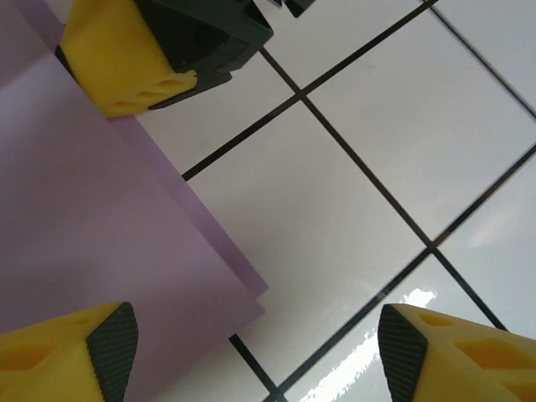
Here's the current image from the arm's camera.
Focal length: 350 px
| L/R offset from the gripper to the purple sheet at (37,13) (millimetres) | 112 to the left |
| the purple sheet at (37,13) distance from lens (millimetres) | 176 |
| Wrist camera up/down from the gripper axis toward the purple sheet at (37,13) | up |
